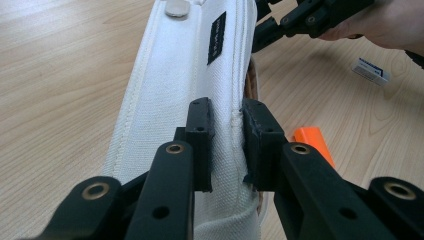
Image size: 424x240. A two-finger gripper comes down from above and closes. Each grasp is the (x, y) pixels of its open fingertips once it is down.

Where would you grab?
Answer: [[362, 86], [372, 61]]

